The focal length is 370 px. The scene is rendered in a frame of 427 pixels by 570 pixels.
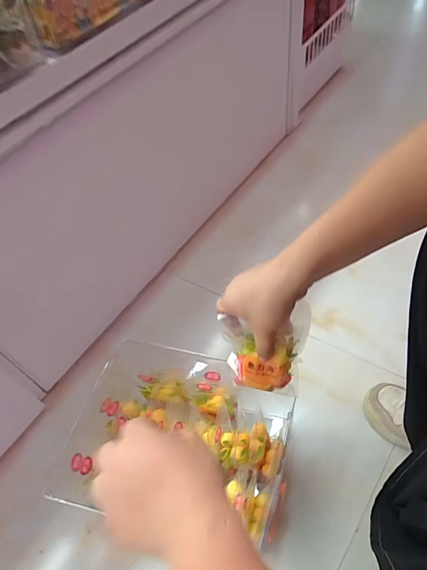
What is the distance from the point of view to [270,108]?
1114 mm

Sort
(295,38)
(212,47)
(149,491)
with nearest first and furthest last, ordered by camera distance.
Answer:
(149,491)
(212,47)
(295,38)

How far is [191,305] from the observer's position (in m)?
0.798

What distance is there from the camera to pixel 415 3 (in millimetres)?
1858

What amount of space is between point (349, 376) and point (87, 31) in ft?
2.074

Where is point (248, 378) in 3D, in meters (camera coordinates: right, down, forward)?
(0.043, 0.119, 0.429)

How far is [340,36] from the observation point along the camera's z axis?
122.3 centimetres

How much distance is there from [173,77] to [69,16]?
26.0 cm

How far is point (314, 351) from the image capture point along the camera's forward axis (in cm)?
67.3

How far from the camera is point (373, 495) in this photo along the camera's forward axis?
49.9 centimetres

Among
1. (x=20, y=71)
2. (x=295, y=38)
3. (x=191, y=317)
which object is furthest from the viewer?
(x=295, y=38)

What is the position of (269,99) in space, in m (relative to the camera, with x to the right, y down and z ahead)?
(0.152, -0.422, 1.089)

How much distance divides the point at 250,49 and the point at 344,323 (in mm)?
610

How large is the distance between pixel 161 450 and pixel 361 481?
18.05 inches

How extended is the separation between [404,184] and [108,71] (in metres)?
0.489

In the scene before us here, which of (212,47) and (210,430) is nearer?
(210,430)

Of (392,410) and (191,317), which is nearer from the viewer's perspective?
(392,410)

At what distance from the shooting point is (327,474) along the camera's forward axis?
1.748ft

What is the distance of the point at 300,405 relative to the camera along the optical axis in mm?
600

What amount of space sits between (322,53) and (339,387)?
0.945 m

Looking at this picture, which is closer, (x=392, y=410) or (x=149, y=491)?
(x=149, y=491)

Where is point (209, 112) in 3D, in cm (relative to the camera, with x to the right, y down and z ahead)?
(0.1, -35.8, 100.7)

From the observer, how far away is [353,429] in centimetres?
56.5
